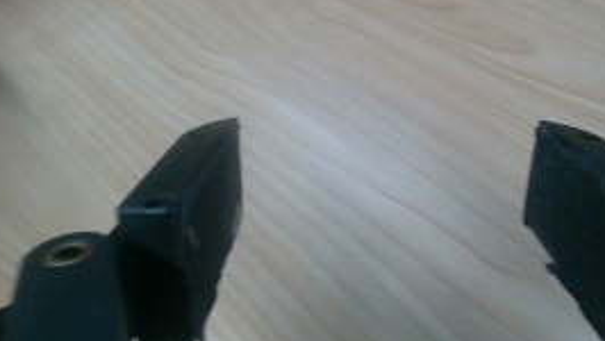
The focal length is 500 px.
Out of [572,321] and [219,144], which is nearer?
[219,144]

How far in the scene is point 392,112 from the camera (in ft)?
0.672

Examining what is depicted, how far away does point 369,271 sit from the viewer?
17.3 cm

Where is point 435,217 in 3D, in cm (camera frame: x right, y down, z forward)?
(4.9, 1.7, 17.9)

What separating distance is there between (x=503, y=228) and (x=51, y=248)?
0.483 feet

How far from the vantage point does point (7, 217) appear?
8.02 inches

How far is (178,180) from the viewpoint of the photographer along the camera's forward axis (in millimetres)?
77

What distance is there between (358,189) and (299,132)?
0.036 m

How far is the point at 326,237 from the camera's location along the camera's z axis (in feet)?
0.593

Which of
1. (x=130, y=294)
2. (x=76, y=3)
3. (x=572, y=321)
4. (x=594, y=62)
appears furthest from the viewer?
(x=76, y=3)

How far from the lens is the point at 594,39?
210 mm

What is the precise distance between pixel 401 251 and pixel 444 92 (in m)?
0.074

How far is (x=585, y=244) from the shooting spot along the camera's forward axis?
7.9 cm

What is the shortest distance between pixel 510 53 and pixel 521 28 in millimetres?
17

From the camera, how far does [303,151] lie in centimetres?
20.1

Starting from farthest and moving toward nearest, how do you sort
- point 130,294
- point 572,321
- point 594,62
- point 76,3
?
point 76,3 > point 594,62 > point 572,321 > point 130,294

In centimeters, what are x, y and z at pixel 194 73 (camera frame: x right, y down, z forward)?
(-5.0, -4.5, 23.0)

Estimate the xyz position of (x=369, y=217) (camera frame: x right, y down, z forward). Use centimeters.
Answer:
(2.5, 1.7, 18.3)

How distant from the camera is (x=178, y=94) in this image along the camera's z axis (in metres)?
0.225

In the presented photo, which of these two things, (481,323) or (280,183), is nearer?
(481,323)

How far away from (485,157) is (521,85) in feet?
0.136

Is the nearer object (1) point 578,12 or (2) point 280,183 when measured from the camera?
(2) point 280,183

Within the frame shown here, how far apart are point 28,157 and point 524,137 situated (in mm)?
206
